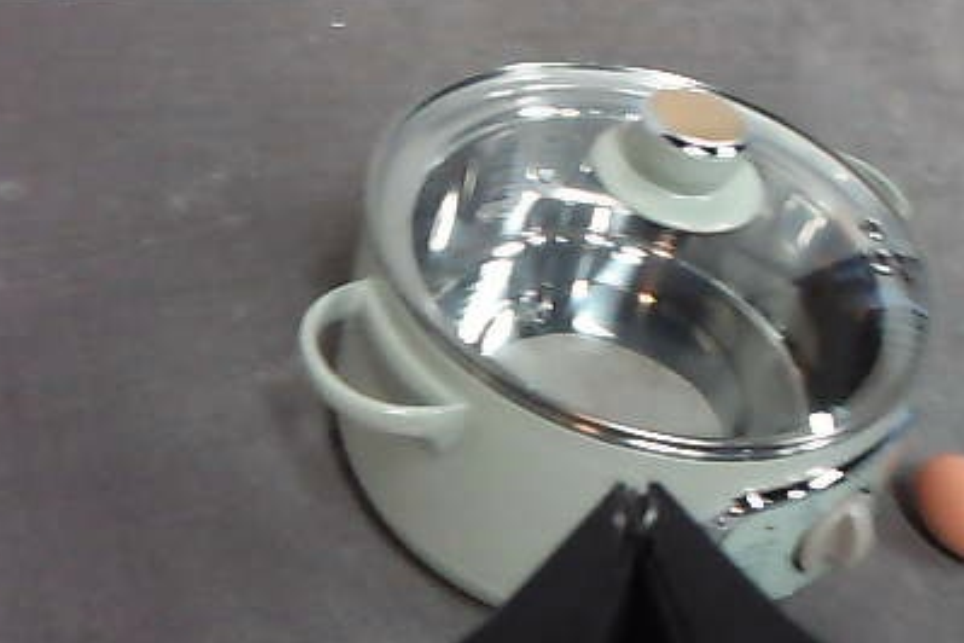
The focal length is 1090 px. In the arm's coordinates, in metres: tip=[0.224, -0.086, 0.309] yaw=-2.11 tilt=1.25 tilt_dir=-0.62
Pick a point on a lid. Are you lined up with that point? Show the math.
Lid: pixel (648, 255)
Spot straight below the gripper: below the picture
Offset right in the picture ≈ 0.056 m
Offset up in the picture ≈ 0.347 m
Picture right, in the arm's axes = (cos(yaw), sin(yaw)) = (cos(-2.11), sin(-2.11)) = (-0.513, -0.858)
Picture up, in the arm's axes = (-sin(yaw), cos(yaw)) = (0.858, -0.513)
Move = offset right * picture right + offset up * picture up = 0.056 * (-0.513, -0.858) + 0.347 * (0.858, -0.513) = (0.269, -0.226) m
New position = tip + move = (0.224, -0.086) + (0.269, -0.226) = (0.493, -0.312) m
Distance to move = sqrt(0.269^2 + (-0.226)^2) = 0.351 m
Lined up (within 0.02 m)? 0.351 >= 0.02, so no
